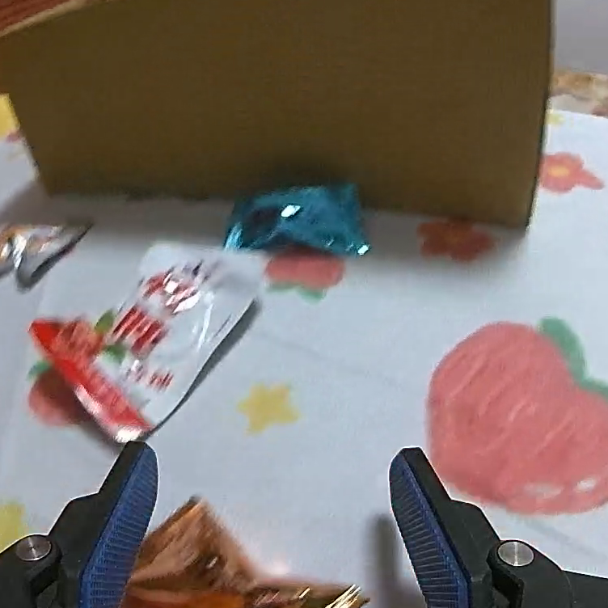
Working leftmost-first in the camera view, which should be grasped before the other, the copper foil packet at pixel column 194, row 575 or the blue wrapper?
the copper foil packet
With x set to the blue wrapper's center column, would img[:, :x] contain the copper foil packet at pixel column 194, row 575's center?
yes
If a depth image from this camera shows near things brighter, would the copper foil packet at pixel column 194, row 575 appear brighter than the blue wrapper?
yes
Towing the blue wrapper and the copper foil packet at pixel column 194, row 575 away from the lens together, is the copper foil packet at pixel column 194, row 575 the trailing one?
yes
